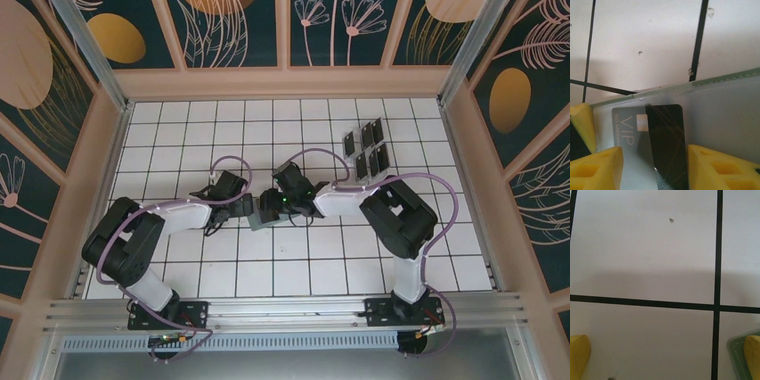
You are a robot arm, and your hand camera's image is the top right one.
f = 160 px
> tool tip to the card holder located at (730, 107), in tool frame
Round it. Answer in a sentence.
My fingers reach the card holder located at (730, 107) once I move 4 cm to the right, 3 cm up and 1 cm forward.
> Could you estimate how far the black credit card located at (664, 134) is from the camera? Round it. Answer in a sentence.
Judging by eye, the black credit card located at (664, 134) is 10 cm from the camera.
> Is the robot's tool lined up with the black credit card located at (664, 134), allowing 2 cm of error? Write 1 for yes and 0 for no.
1
